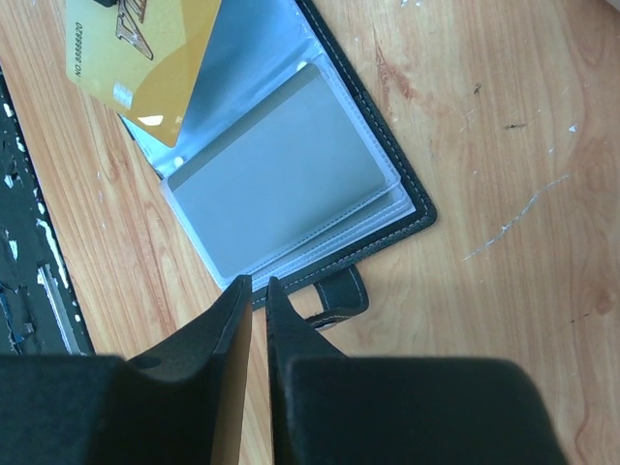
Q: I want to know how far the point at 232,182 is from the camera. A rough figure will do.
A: About 177 mm.
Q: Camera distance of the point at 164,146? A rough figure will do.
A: About 186 mm.
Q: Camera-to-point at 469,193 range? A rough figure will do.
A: About 164 mm.
